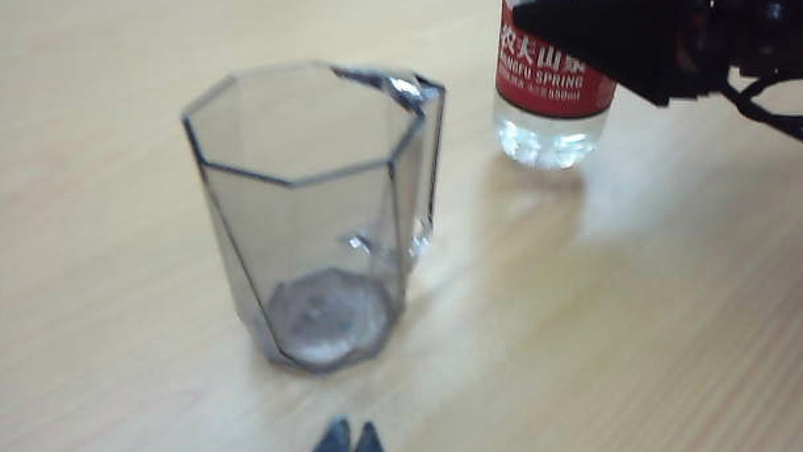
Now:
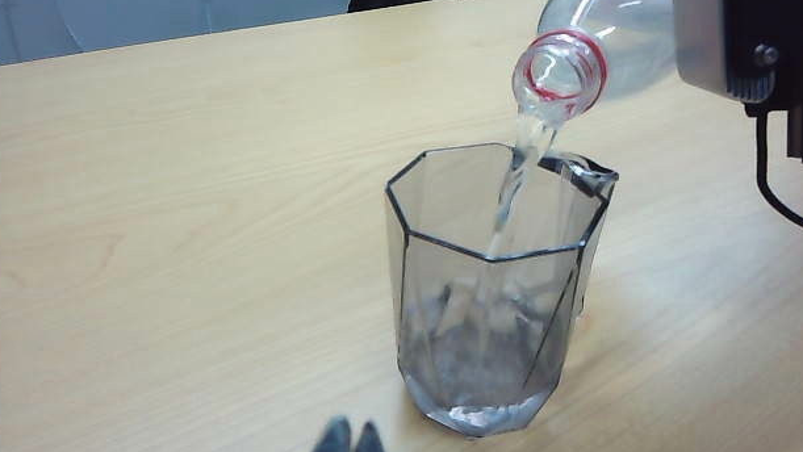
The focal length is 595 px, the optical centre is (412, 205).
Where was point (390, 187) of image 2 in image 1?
[188, 117]
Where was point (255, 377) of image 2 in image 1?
[84, 346]
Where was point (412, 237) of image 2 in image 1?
[209, 170]
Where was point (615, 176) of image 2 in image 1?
[442, 92]
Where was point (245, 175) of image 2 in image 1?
[74, 129]
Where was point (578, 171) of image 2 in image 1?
[402, 86]
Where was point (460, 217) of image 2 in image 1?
[289, 148]
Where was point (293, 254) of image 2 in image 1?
[131, 209]
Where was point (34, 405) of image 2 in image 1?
out of view
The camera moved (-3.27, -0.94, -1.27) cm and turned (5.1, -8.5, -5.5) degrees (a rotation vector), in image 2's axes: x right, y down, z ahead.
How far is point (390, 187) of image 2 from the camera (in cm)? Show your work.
Same point in image 1: (188, 117)
Lens distortion: small
With the camera's turn undone = (188, 117) rotated by (-5.1, 8.5, 5.5) degrees = (292, 157)
Shift in x = 292 − 390 = -98 px
Pixels from centre = 292 − 412 = -120 px
Depth = (focal length × move right − pixels from centre × move ahead) / shift = (595 × (-3.27) − (-120) × (-1.27)) / (-98) = (-1945.65 − 152.4) / (-98) = -2098.05 / (-98) = 21.4 cm
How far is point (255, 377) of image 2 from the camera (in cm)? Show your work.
Same point in image 1: (84, 346)
Lens distortion: small
With the camera's turn undone = (84, 346) rotated by (-5.1, 8.5, 5.5) degrees = (172, 365)
Shift in x = 172 − 255 = -83 px
Pixels from centre = 172 − 412 = -240 px
Depth = (focal length × move right − pixels from centre × move ahead) / shift = (595 × (-3.27) − (-240) × (-1.27)) / (-83) = (-1945.65 − 304.8) / (-83) = -2250.45 / (-83) = 27.1 cm
